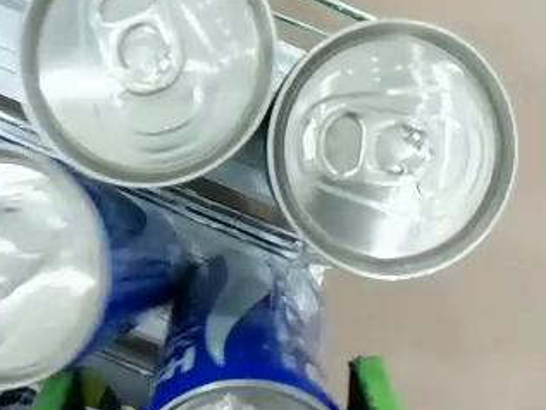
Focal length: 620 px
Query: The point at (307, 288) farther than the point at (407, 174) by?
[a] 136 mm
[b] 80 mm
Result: a
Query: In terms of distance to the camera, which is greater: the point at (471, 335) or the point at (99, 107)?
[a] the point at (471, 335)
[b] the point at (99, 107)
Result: a
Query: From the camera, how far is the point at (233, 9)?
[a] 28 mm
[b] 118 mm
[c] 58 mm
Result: b
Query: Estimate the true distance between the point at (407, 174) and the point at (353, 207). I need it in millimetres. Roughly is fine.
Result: 13 mm.
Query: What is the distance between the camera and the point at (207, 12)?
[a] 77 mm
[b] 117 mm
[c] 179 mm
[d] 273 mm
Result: b
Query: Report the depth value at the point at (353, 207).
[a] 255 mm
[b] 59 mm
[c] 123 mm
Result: c
